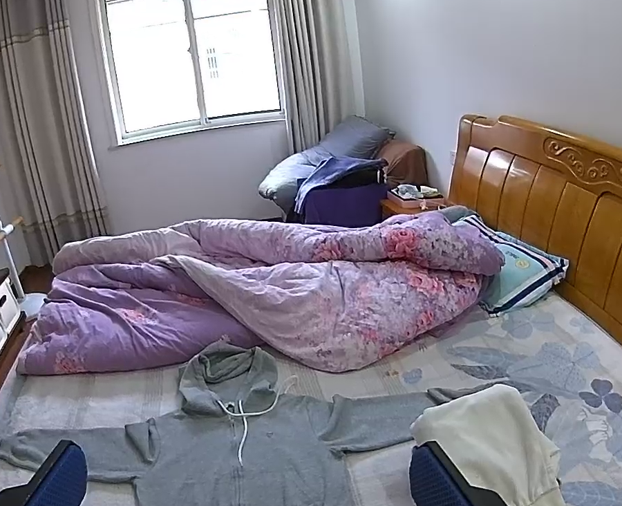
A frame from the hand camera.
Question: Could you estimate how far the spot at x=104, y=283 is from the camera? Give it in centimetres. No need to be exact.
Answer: approximately 140 cm

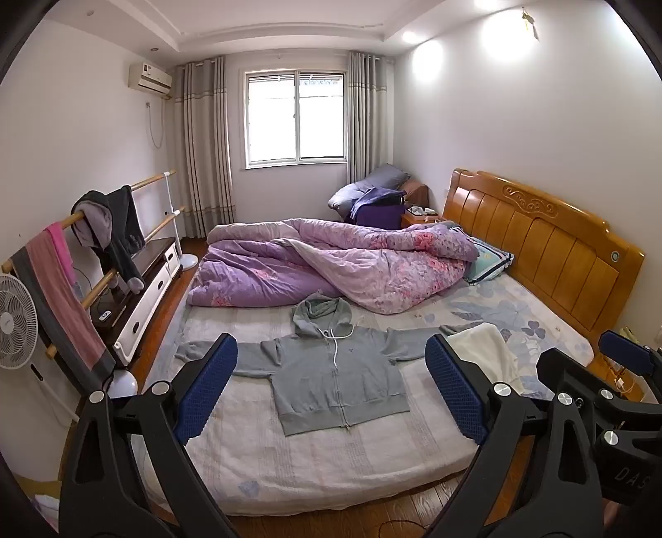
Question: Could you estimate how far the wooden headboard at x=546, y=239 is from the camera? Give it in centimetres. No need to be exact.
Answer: approximately 107 cm

